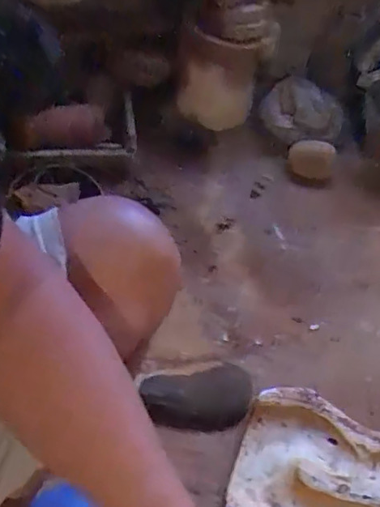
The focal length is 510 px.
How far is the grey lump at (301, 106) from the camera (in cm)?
127.7
